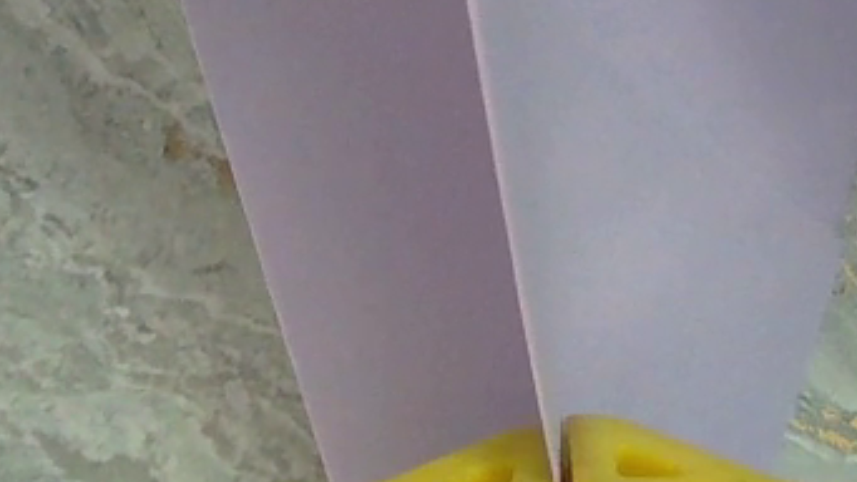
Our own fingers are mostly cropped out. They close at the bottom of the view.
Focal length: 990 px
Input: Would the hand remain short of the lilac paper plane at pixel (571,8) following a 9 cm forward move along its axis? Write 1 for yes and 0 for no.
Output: 0
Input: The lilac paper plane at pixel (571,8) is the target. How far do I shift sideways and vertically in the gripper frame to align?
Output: right: 0.1 cm, up: 2.6 cm
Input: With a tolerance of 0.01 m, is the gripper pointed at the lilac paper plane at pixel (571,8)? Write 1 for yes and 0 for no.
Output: 0
